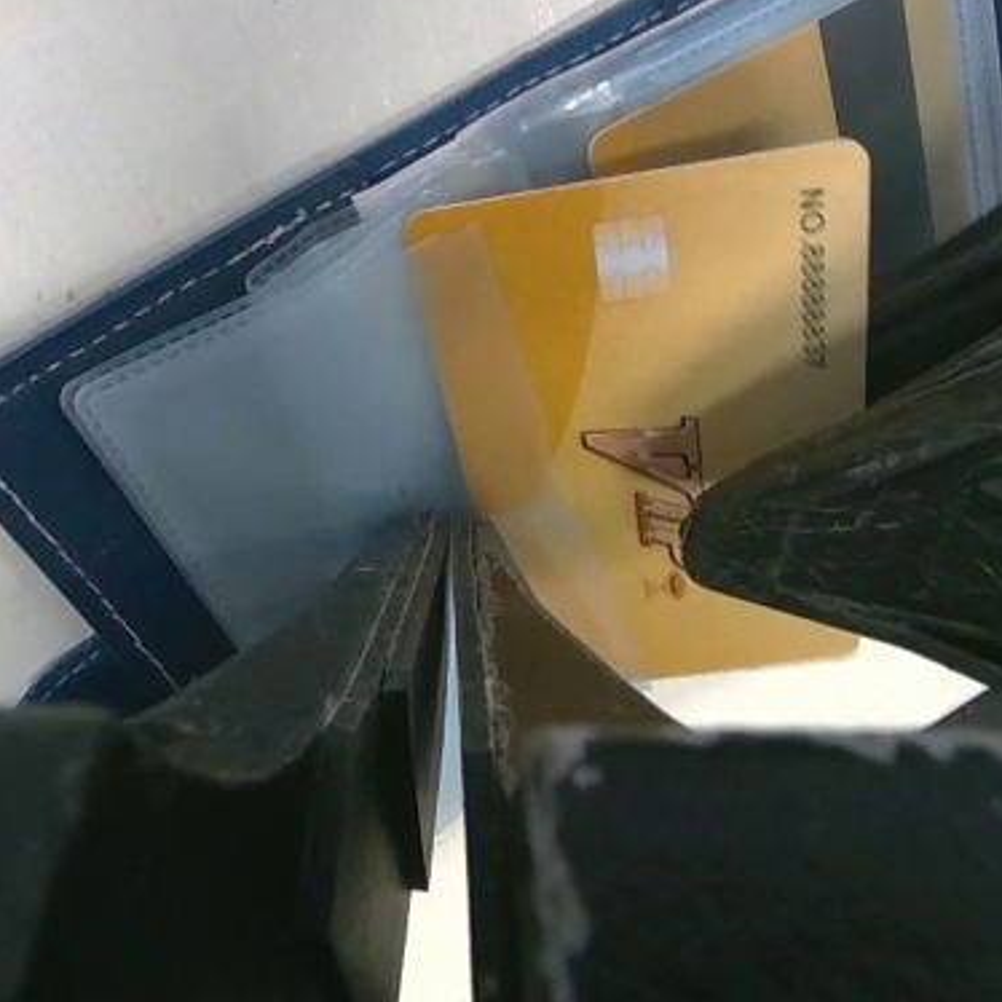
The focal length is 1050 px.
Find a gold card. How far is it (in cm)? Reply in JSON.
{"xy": [641, 330], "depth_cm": 13.4}
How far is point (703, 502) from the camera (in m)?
0.138
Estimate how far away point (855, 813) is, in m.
0.032
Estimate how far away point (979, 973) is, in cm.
2.9
